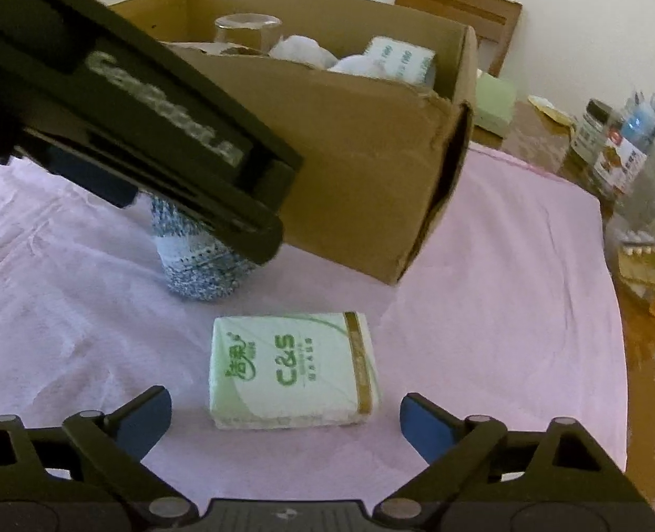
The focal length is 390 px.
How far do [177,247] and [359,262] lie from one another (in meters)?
0.090

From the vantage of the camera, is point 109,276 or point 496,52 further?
point 496,52

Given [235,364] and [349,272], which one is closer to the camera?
[235,364]

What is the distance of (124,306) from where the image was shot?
169 mm

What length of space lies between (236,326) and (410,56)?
0.223 metres

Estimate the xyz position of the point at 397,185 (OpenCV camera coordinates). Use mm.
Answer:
(29, -34, 159)

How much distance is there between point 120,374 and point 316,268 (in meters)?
0.109

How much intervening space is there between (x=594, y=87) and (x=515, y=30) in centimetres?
28.8

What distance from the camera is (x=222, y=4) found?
0.299m

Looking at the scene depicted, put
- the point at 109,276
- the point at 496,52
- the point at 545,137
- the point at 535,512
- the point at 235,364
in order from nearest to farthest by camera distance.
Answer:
the point at 535,512, the point at 235,364, the point at 109,276, the point at 545,137, the point at 496,52

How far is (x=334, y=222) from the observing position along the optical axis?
7.31 inches

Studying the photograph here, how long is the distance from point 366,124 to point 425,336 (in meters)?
0.100

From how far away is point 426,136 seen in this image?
5.44 inches

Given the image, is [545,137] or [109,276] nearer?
[109,276]

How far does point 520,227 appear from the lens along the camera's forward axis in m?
0.253

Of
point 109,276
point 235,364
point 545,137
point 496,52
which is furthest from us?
point 496,52

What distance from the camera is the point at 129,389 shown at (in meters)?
0.142

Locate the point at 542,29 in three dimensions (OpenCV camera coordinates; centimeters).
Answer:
(59.8, -66.4, 80.5)

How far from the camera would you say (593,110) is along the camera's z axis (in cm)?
32.4

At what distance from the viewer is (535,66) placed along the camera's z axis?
0.890m

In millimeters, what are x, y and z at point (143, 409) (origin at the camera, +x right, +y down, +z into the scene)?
(-54, 41, 100)

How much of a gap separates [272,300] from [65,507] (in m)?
0.144

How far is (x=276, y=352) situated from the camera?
0.454 ft
